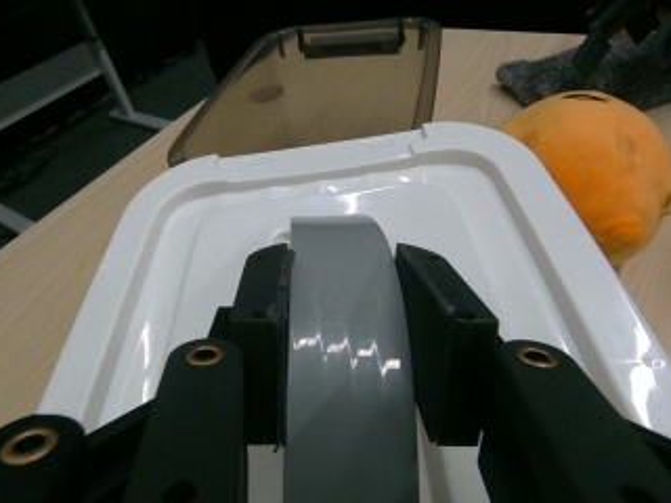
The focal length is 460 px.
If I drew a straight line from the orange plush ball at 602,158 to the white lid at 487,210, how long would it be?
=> About 148mm.
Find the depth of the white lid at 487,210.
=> About 180mm.
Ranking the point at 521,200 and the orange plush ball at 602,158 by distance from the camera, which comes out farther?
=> The orange plush ball at 602,158.
